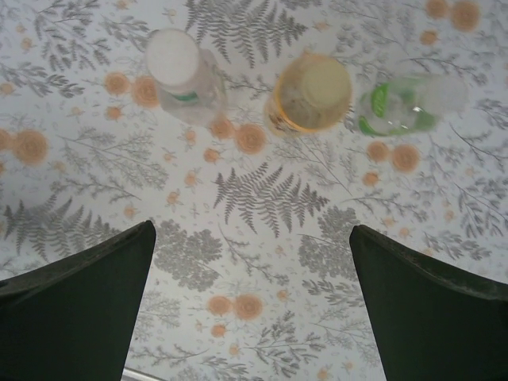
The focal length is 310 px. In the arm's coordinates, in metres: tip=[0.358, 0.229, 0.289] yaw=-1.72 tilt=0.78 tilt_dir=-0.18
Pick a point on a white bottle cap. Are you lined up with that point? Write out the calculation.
White bottle cap: pixel (173, 59)
Spot straight below the gripper: (248, 184)
Error right in the picture ~ -0.052 m
Error up in the picture ~ 0.100 m
Picture right, in the arm's axes = (cos(yaw), sin(yaw)) = (cos(-1.72), sin(-1.72)) = (-0.149, -0.989)
Picture up, in the arm's axes = (-sin(yaw), cos(yaw)) = (0.989, -0.149)
Move = error right * picture right + error up * picture up = -0.052 * (-0.149, -0.989) + 0.100 * (0.989, -0.149) = (0.107, 0.037) m
Goal = tip + move = (0.358, 0.229) + (0.107, 0.037) = (0.465, 0.266) m
Length of the move = sqrt(0.107**2 + 0.037**2) = 0.113 m
Lined up (within 0.02 m)? 0.113 >= 0.02, so no
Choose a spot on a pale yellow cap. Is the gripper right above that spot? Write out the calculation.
Pale yellow cap: pixel (325, 85)
Spot straight below the gripper: (248, 184)
Error right in the picture ~ 0.051 m
Error up in the picture ~ 0.085 m
Picture right, in the arm's axes = (cos(yaw), sin(yaw)) = (cos(-1.72), sin(-1.72)) = (-0.149, -0.989)
Picture up, in the arm's axes = (-sin(yaw), cos(yaw)) = (0.989, -0.149)
Move = error right * picture right + error up * picture up = 0.051 * (-0.149, -0.989) + 0.085 * (0.989, -0.149) = (0.076, -0.063) m
Goal = tip + move = (0.358, 0.229) + (0.076, -0.063) = (0.434, 0.166) m
Length of the move = sqrt(0.076**2 + (-0.063)**2) = 0.099 m
Lined up (within 0.02 m)? 0.099 >= 0.02, so no
